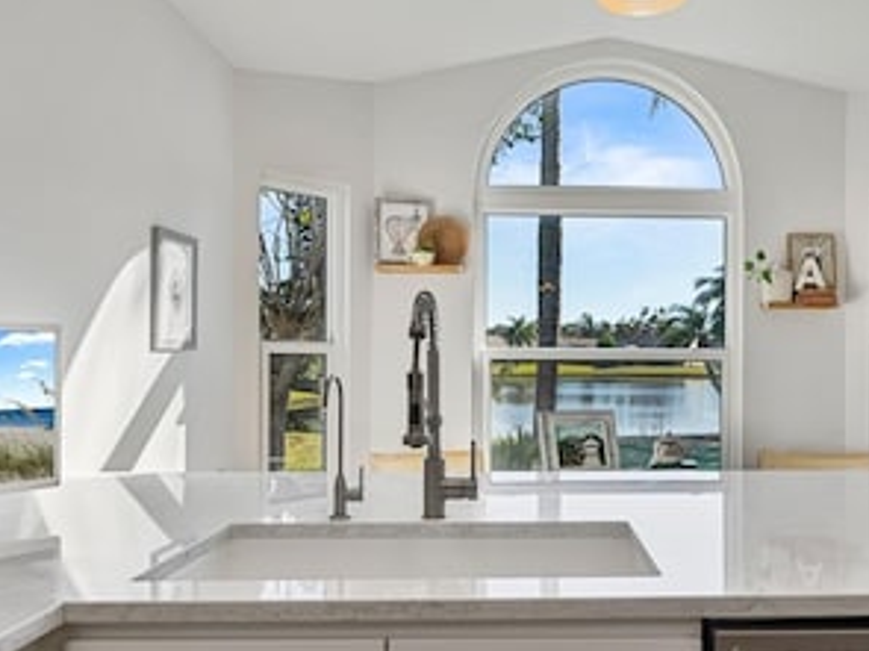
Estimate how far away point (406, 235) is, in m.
4.281
